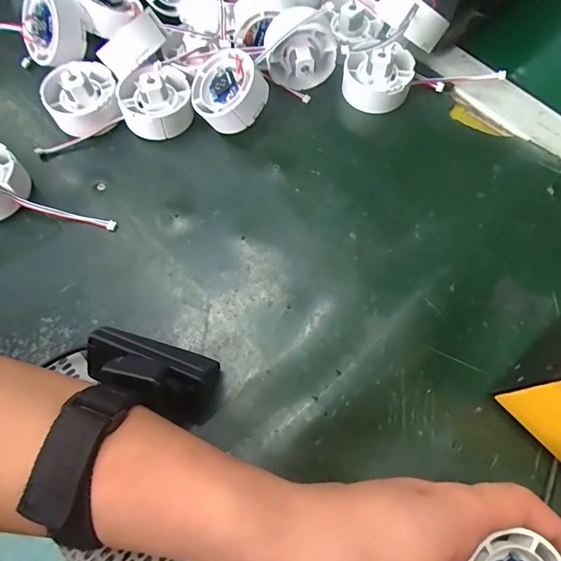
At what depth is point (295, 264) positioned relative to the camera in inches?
11.31

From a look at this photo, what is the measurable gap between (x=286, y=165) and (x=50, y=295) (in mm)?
190

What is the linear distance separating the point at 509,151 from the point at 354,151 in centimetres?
11.7

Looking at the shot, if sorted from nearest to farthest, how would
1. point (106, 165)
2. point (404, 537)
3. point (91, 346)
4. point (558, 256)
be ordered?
point (404, 537) → point (91, 346) → point (558, 256) → point (106, 165)

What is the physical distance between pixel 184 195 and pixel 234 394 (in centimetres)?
14.9

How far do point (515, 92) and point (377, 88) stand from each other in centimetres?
11.7

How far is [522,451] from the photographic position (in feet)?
0.80

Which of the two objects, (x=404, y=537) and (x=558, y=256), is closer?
(x=404, y=537)

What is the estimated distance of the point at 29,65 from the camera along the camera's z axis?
1.160 feet

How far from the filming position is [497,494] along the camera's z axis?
19.0 cm

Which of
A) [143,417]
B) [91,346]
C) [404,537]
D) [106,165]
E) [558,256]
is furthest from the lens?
[106,165]

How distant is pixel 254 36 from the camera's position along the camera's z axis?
0.33 metres

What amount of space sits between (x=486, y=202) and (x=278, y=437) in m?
0.22

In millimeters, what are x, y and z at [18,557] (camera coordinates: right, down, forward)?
(-566, 596, 906)

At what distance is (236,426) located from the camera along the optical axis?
0.800ft

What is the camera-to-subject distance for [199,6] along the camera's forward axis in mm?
337

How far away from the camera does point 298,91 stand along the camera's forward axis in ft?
1.14

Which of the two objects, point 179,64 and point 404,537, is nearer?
point 404,537

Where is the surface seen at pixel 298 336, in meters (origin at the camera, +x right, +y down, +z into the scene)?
(0.011, 0.035, 0.265)

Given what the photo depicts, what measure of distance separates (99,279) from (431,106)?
28.9 cm

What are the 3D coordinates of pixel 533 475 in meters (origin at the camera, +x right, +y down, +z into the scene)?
(0.143, 0.110, 0.238)

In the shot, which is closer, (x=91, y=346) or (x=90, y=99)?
(x=91, y=346)

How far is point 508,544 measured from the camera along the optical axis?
0.630 ft
